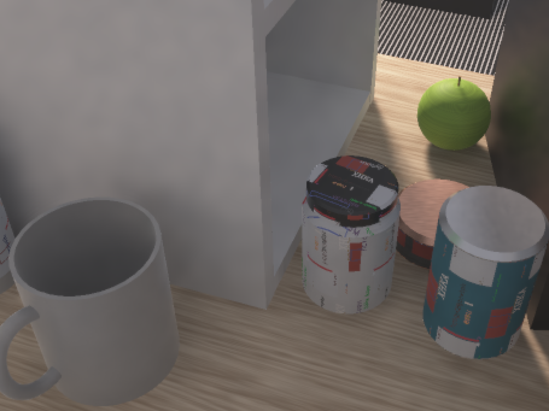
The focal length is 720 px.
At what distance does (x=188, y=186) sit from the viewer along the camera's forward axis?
19.76 inches

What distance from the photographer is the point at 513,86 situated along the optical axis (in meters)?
0.610

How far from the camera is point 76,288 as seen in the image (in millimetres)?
539

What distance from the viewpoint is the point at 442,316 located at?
1.651 feet

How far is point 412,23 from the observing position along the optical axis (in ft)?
8.898

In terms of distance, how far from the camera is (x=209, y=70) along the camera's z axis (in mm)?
431

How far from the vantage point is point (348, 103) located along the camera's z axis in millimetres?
739

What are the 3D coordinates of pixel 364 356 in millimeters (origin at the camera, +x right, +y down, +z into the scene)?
(66, 110, 523)

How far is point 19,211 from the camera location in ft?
1.944

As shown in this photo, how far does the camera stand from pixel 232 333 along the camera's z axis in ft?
1.784

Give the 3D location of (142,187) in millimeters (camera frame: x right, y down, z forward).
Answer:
(-92, -13, 520)

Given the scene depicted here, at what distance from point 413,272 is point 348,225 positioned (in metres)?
0.120

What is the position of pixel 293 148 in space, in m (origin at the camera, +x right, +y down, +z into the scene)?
(0.018, -0.054, 0.683)
